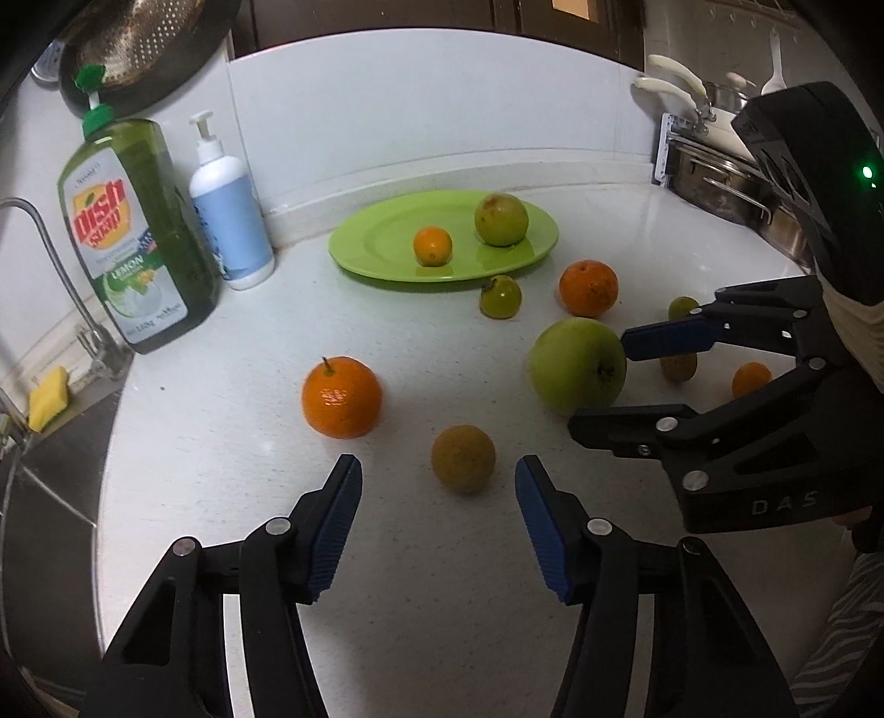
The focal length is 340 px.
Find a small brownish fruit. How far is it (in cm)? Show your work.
Pixel: (463, 457)
Opposite edges: (463, 424), (463, 495)
Size in the image = 495 - 424 = 71 px
Actual size ≈ 3.0 cm
Distance = focal length × actual size / size in the image = 340 × 3.0 / 71 = 14.4 cm
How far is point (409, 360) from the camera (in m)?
0.206
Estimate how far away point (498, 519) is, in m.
0.135
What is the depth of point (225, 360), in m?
0.222
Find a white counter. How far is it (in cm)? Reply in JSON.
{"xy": [232, 459], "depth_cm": 16.3}
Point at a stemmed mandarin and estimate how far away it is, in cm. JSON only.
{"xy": [341, 397], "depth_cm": 14.9}
